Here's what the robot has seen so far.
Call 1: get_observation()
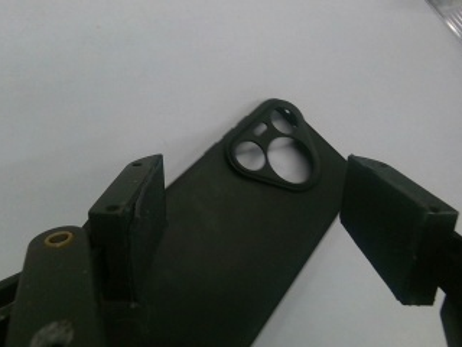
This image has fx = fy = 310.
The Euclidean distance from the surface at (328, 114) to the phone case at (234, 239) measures 12.1 cm.
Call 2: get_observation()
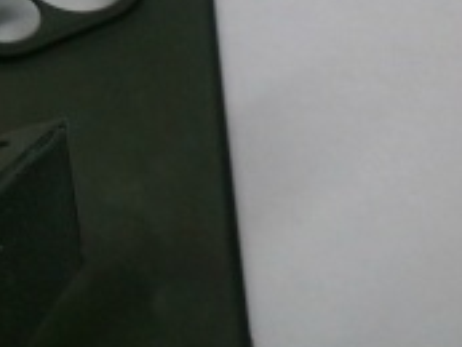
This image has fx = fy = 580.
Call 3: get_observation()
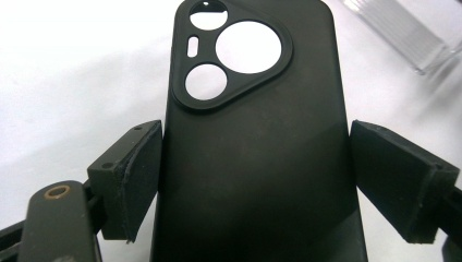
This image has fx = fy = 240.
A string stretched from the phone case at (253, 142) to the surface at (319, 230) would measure 3.5 cm.
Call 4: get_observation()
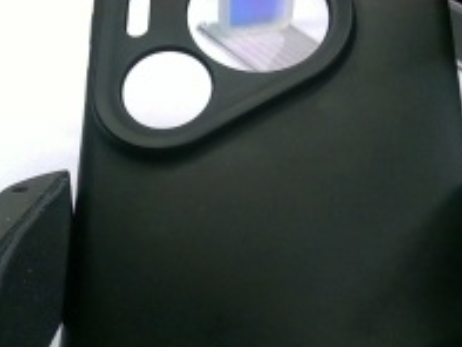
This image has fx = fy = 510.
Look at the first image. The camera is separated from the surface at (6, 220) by 13.0 cm.
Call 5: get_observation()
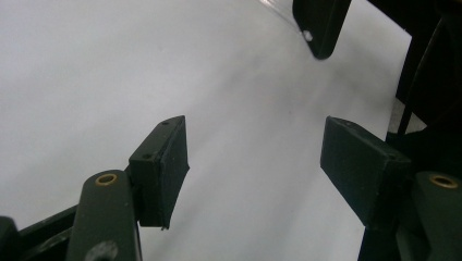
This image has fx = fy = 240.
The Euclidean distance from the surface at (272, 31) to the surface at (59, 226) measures 29.1 cm.
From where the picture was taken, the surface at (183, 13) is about 25.1 cm away.
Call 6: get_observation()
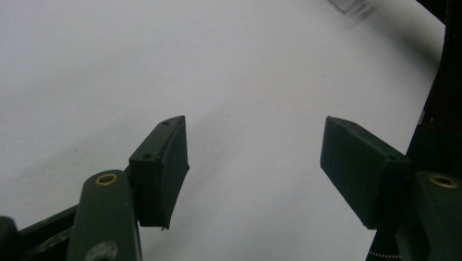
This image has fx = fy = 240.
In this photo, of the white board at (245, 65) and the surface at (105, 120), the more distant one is the white board at (245, 65).
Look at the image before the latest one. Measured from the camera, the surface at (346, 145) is 9.2 cm away.
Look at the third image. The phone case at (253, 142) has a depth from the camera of 8.3 cm.
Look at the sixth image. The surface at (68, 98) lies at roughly 14.8 cm from the camera.
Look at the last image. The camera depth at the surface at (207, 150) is 16.5 cm.
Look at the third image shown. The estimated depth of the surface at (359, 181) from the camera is 8.4 cm.
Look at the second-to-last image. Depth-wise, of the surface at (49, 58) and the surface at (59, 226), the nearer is the surface at (59, 226).
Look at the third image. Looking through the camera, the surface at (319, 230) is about 7.5 cm away.
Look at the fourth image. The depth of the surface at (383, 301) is 8.0 cm.
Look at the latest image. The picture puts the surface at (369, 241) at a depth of 18.0 cm.
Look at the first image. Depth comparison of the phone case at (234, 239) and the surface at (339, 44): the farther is the surface at (339, 44).
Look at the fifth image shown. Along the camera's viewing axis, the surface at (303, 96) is 26.1 cm out.
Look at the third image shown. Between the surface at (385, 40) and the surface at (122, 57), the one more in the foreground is the surface at (122, 57).
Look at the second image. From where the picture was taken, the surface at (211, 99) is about 17.0 cm away.
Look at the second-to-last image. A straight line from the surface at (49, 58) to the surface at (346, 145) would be 21.0 cm long.
